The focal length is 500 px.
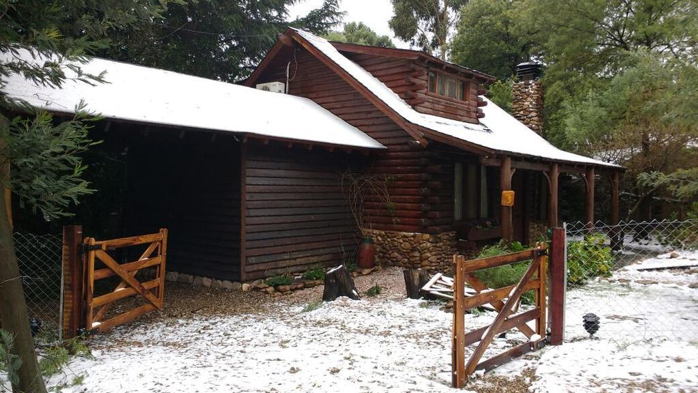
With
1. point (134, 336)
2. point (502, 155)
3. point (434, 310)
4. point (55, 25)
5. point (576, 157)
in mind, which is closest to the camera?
point (55, 25)

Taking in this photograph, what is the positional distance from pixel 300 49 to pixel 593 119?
42.5 ft

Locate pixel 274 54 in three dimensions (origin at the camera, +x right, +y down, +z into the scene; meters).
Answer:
(-2.17, -4.13, 14.64)

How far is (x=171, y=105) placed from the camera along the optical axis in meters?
9.53

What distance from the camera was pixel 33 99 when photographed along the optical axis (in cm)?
738

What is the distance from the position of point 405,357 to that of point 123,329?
13.1ft

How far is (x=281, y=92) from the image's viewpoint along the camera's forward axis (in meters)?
14.7

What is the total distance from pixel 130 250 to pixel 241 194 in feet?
13.8

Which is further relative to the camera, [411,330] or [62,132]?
[411,330]

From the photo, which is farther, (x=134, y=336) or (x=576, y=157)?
(x=576, y=157)

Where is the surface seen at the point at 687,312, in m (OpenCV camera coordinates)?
(5.13, 1.76, 7.65)

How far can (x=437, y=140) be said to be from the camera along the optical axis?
1126 cm

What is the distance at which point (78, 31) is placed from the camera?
6.07 meters

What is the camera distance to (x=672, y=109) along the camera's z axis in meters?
8.09

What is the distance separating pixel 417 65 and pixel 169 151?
6687mm

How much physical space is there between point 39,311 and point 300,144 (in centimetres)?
556

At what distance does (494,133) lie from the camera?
14906mm

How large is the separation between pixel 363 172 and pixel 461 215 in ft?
9.42

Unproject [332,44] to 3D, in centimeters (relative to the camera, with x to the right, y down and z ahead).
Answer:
(-47, -447, 1480)

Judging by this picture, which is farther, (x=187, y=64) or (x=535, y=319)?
(x=187, y=64)

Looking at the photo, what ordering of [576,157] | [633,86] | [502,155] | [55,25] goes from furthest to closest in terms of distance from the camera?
[633,86] > [576,157] > [502,155] > [55,25]

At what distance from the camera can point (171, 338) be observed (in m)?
6.55

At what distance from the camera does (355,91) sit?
13242mm
